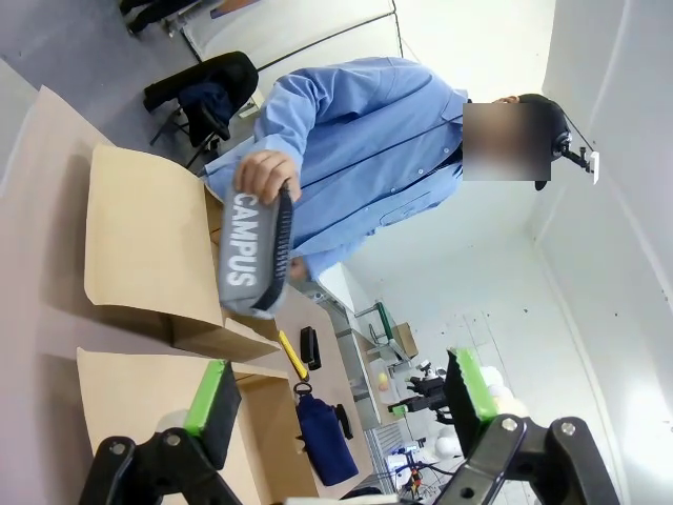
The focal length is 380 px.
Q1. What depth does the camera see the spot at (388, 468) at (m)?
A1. approx. 1.880 m

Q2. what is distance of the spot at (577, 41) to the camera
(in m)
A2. approx. 2.154 m

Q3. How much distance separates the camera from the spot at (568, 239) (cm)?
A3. approx. 327.9 cm

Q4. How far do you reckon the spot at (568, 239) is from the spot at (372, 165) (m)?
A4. approx. 3.318 m

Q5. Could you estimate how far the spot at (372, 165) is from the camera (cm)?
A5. approx. 80.0 cm

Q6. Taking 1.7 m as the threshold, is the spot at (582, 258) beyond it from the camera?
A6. yes

